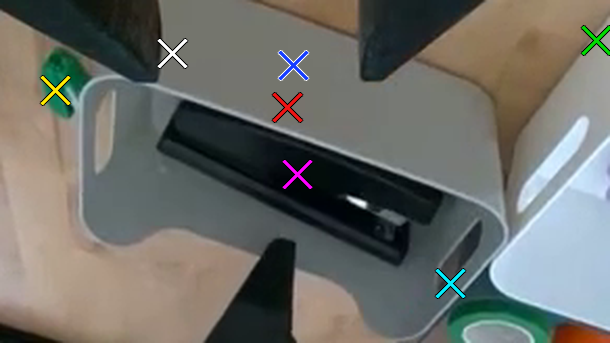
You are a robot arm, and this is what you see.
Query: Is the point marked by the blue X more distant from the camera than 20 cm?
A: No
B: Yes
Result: B
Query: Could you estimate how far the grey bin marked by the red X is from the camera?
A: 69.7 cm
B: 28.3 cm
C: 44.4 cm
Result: B
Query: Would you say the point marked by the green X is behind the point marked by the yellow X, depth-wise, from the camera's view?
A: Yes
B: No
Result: B
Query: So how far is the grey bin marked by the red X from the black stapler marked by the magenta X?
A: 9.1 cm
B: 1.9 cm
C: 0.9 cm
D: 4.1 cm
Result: A
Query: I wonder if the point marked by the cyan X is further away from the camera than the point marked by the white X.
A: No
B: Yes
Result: B
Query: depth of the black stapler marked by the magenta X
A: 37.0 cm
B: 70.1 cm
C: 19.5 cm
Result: A
